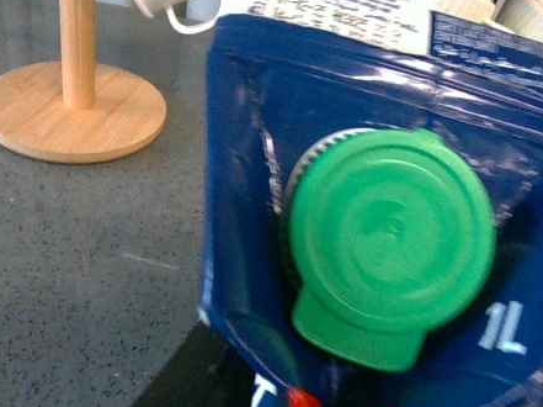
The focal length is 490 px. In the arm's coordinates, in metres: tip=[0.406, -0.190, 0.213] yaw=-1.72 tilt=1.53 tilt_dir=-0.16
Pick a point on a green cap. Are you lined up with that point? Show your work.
Green cap: pixel (389, 248)
Spot straight below the gripper: (331, 273)
Error right in the picture ≈ -0.001 m
Error up in the picture ≈ -0.021 m (as if seen from straight overhead; perspective puts the point's pixel above the landing spot)
Picture right, in the arm's axes = (cos(yaw), sin(yaw)) = (cos(-1.72), sin(-1.72)) = (-0.149, -0.989)
Picture up, in the arm's axes = (-sin(yaw), cos(yaw)) = (0.989, -0.149)
Move = error right × picture right + error up × picture up = -0.001 × (-0.149, -0.989) + (-0.021) × (0.989, -0.149) = (-0.021, 0.004) m
Goal = tip + move = (0.406, -0.190) + (-0.021, 0.004) = (0.385, -0.186) m
Distance to move = √((-0.021)² + 0.004²) = 0.021 m
Lined up (within 0.02 m)? 0.021 ≥ 0.02, so no
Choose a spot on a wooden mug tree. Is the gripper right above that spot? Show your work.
Wooden mug tree: pixel (76, 52)
Spot straight below the gripper: (331, 273)
Error right in the picture ≈ -0.138 m
Error up in the picture ≈ 0.250 m
Picture right, in the arm's axes = (cos(yaw), sin(yaw)) = (cos(-1.72), sin(-1.72)) = (-0.149, -0.989)
Picture up, in the arm's axes = (-sin(yaw), cos(yaw)) = (0.989, -0.149)
Move = error right × picture right + error up × picture up = -0.138 × (-0.149, -0.989) + 0.250 × (0.989, -0.149) = (0.268, 0.099) m
Goal = tip + move = (0.406, -0.190) + (0.268, 0.099) = (0.674, -0.091) m
Distance to move = √(0.268² + 0.099²) = 0.286 m
Lined up (within 0.02 m)? 0.286 ≥ 0.02, so no
